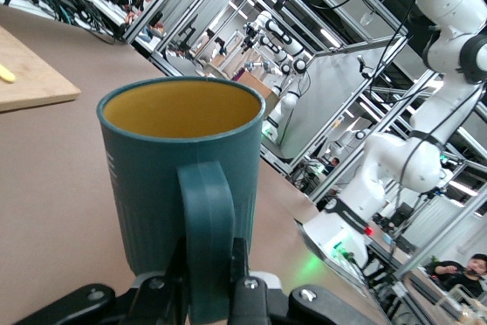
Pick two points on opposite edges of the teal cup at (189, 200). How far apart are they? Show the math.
Real size ≈ 6.5 cm
Edge pixels: (114, 194), (254, 206)
Size in the image = √((254 - 114)² + (206 - 194)²) = 141 px
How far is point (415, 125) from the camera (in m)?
0.951
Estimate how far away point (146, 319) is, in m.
0.091
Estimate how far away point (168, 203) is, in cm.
13.9
